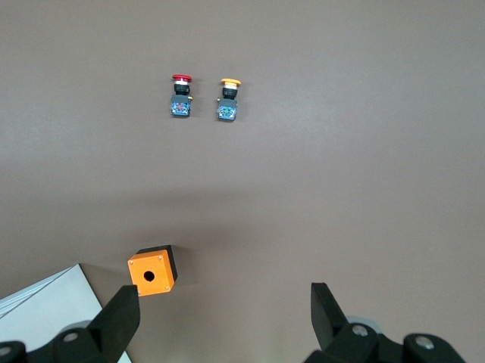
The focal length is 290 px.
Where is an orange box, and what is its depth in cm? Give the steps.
Location: (151, 271)
Edges: (130, 277), (174, 268)
Size in the image = √((174 − 130)² + (277 − 268)²) = 45 px
Physical size ≈ 8.6 cm
Depth = focal length × physical size ÷ size in the image = 290 × 8.6 ÷ 45 = 55.4 cm
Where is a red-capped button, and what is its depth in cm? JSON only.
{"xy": [181, 96], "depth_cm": 56.8}
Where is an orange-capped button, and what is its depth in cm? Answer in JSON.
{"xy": [228, 100], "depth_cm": 56.9}
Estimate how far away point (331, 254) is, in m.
0.634
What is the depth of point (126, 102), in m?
0.597
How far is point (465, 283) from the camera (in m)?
0.638
